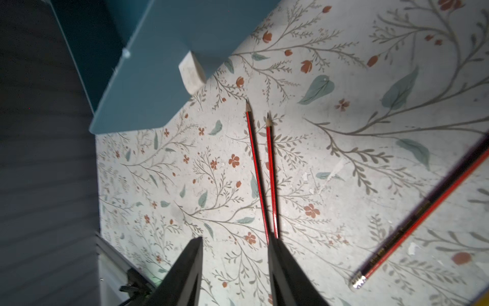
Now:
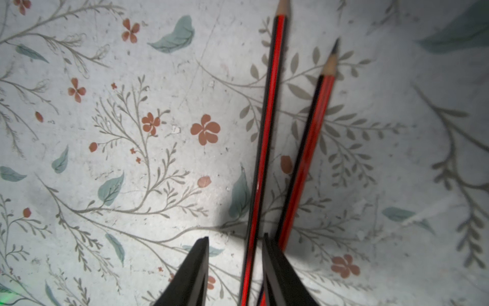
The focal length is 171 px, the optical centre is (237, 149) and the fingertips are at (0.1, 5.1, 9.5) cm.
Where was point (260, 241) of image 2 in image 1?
[269, 208]
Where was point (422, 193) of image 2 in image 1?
[328, 161]
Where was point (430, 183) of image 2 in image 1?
[329, 156]
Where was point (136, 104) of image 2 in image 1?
[207, 158]
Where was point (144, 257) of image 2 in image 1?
[221, 232]
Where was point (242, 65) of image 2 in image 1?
[241, 131]
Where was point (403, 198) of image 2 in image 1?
[321, 166]
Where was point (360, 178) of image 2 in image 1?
[300, 163]
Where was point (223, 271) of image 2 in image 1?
[257, 230]
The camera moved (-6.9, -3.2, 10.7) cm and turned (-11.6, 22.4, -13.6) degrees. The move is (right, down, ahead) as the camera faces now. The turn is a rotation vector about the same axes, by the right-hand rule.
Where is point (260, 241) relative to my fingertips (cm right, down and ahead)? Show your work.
In image 1: (269, 208)
Lens distortion: small
Without the rotation = (269, 208) rotated by (11.6, -22.4, 13.6) degrees = (191, 170)
Disparity in y = 170 − 241 = -71 px
Pixels from centre = 170 − 149 = 21 px
Depth = (focal length × move down − pixels from centre × move ahead) / disparity = (171 × (-3.2) − 21 × 10.7) / (-71) = (-547.2 − 224.7) / (-71) = -771.9 / (-71) = 10.9 cm
Right of the camera ≈ 1.5 cm
Down from the camera ≈ 5.5 cm
From the fingertips = (right, down, depth) − fingertips = (1.5, 5.5, 10.9) − (0.1, 5.1, 9.5) = (1.4, 0.4, 1.4) cm
Between the fingers? maybe
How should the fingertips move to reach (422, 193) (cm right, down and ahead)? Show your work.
In image 1: (328, 161)
Lens distortion: small
Without the rotation = (328, 161) rotated by (11.6, -22.4, 13.6) degrees = (253, 138)
Disparity in x = 253 − 422 = -169 px
Pixels from centre = 253 − 237 = 16 px
Depth = (focal length × move right − pixels from centre × move ahead) / disparity = (171 × (-6.9) − 16 × 10.7) / (-169) = (-1179.9 − 171.2) / (-169) = -1351.1 / (-169) = 8.0 cm
Right of the camera ≈ 8.7 cm
Down from the camera ≈ 1.9 cm
From the fingertips = (right, down, depth) − fingertips = (8.7, 1.9, 8.0) − (0.1, 5.1, 9.5) = (8.6, -3.2, -1.5) cm
Between the fingers? no
